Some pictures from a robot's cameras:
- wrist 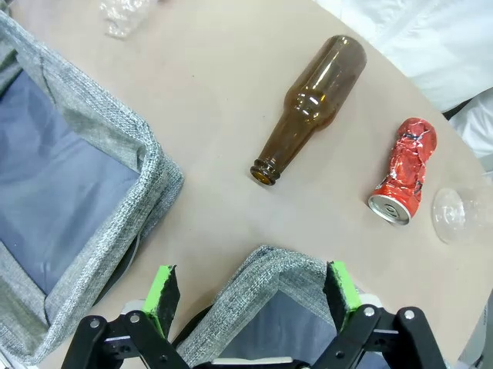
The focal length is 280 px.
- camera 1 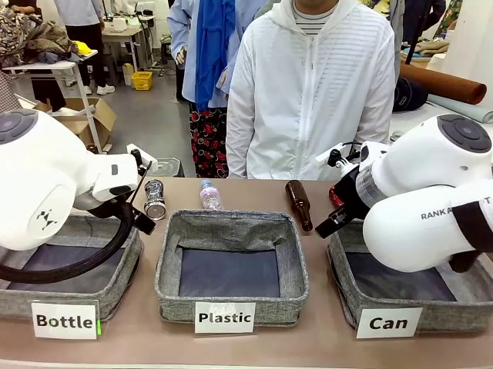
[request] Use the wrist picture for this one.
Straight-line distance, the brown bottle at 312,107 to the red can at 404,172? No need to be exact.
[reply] approx. 13 centimeters
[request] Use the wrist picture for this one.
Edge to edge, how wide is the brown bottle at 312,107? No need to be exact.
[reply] approx. 5 centimeters
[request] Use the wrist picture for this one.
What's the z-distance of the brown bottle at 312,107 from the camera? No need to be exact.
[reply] approx. 25 centimeters
